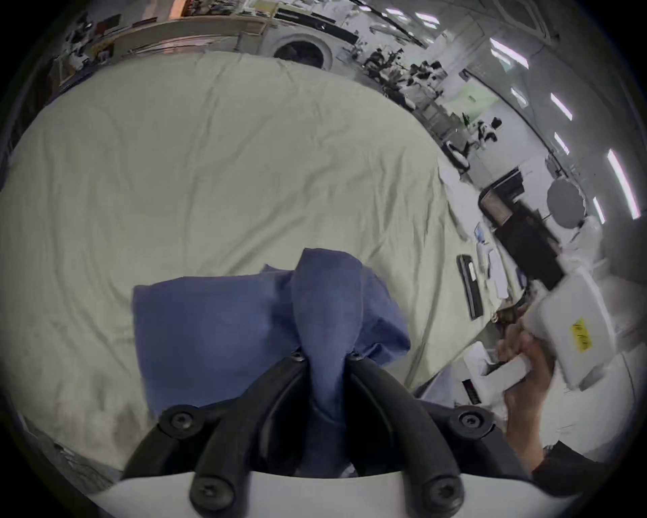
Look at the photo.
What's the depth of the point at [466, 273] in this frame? Approx. 377 mm.
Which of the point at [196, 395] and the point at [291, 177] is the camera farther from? The point at [291, 177].
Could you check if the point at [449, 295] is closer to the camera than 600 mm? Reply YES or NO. YES.
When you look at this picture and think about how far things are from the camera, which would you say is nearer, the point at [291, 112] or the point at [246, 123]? The point at [246, 123].
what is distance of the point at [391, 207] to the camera Approx. 329 mm.
